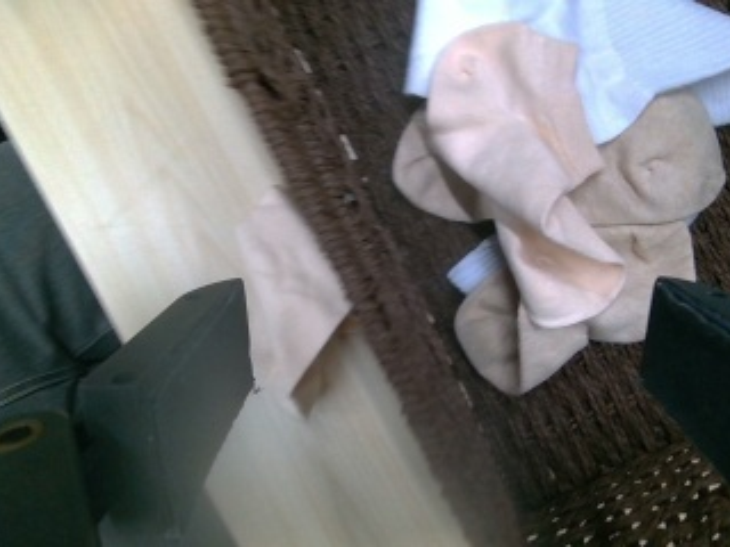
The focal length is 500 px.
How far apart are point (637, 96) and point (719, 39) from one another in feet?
0.141

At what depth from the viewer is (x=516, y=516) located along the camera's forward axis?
0.263 metres

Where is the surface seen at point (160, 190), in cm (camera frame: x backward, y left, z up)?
(-29.1, 11.6, 4.8)

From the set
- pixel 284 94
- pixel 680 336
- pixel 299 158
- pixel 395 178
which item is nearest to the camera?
pixel 680 336

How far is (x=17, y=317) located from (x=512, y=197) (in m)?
0.383

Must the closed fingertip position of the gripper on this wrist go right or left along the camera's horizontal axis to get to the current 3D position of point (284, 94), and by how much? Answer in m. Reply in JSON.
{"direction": "left", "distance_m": 0.047}

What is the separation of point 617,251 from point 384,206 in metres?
0.120

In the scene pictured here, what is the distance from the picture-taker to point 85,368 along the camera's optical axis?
0.446 meters

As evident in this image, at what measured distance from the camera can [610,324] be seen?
22.1 centimetres

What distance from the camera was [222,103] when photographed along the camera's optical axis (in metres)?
0.284

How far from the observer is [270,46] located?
0.208 metres

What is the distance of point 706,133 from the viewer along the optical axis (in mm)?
219

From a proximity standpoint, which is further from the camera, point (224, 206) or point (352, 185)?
point (224, 206)

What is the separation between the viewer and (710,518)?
0.187 m

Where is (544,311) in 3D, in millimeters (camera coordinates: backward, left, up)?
(-212, -78, -16)

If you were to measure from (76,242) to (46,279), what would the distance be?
0.410 ft

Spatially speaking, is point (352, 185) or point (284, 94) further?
point (352, 185)

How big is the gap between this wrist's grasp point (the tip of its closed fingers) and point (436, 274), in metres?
0.156

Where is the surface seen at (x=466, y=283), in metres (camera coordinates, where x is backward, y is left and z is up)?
(-0.252, -0.052, -0.005)

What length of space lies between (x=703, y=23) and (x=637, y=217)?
3.71 inches

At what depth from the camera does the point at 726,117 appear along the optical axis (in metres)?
0.234

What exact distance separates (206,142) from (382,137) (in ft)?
0.329

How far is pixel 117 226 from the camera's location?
296 millimetres

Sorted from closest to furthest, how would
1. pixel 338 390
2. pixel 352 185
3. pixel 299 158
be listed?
pixel 299 158, pixel 352 185, pixel 338 390

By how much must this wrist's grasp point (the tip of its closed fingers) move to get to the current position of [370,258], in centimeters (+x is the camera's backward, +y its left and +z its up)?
(-7.9, 1.5, 1.2)

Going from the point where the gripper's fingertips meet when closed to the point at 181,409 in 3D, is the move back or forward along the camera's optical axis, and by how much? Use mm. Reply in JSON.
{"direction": "back", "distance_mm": 38}

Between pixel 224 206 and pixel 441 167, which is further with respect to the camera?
pixel 224 206
